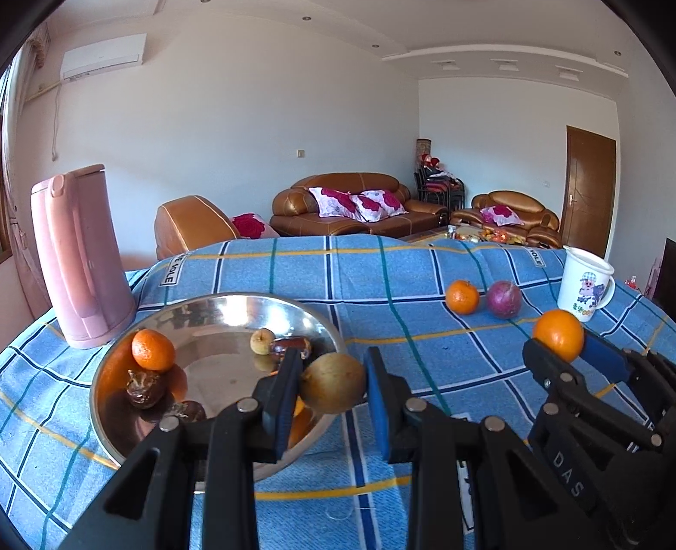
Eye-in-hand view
Between the brownish-green round fruit near <334, 383> and the small yellowish fruit near <262, 341>, the one that lies farther from the camera is the small yellowish fruit.
Of the tangerine near <152, 350> and the spot at pixel <199, 240>, the one in front from the camera's view is the tangerine near <152, 350>.
The depth of the spot at pixel <364, 212> is 99.5 inches.
The distance separating the tangerine near <152, 350> and the small yellowish fruit near <262, 341> is roughly 4.3 inches.
The photo places the spot at pixel <363, 371> at a depth of 4.1 inches.
